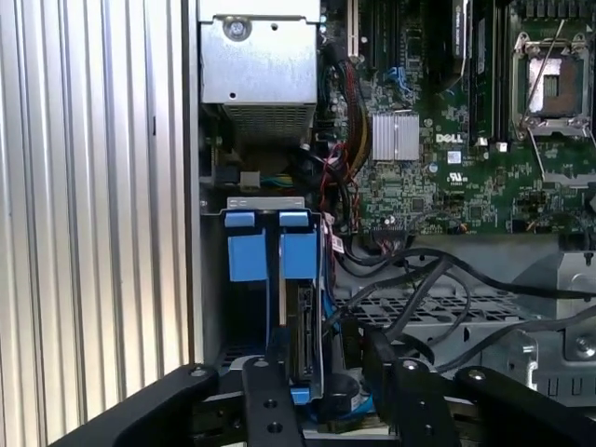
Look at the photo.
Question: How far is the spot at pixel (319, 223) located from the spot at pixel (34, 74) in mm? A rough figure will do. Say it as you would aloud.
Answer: Three hundred twenty-five millimetres

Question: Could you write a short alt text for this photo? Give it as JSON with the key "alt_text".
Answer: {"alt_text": "Overhead view of an open Dell computer with a green circuit board, black cables and blue plastic parts, with dark gripper parts at the bottom edge."}

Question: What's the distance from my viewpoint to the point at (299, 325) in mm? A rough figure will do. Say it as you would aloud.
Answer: Two hundred nineteen millimetres

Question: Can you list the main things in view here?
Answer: Green circuit board, metal box, heatsink, cables, blue plastic parts, ridged metal panel, dark gripper parts

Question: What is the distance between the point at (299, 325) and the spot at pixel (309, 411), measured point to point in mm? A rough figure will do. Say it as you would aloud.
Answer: Fifty-one millimetres

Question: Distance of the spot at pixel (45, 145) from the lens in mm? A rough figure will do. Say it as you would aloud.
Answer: Three hundred forty-nine millimetres

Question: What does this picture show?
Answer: It shows the inside of an opened computer from above, with a green Dell circuit board, a metal box, blue plastic parts and loose cables, and dark gripper parts in the foreground.

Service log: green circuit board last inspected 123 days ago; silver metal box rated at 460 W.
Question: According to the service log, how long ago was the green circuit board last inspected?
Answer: 123 days ago

